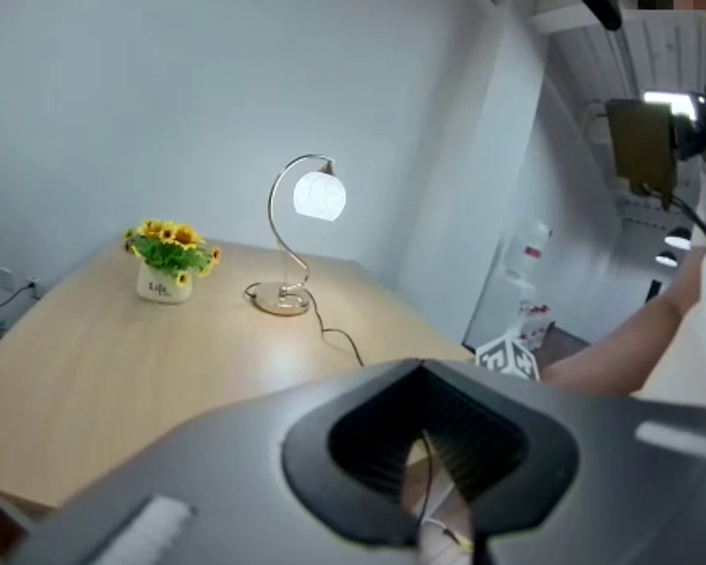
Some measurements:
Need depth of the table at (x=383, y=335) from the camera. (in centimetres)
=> 64.3 cm
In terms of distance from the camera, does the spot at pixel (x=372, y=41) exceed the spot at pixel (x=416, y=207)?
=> Nope
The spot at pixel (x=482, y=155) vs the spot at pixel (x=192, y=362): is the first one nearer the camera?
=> Nope
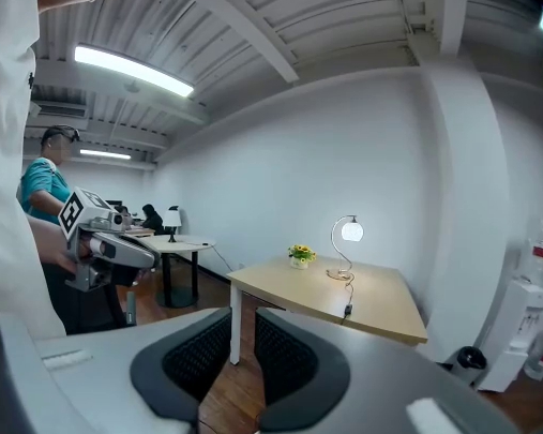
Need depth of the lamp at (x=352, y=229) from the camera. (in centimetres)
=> 93.3 cm
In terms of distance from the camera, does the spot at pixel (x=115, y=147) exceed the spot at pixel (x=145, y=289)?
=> Yep
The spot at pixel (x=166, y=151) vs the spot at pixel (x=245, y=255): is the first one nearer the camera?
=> Nope
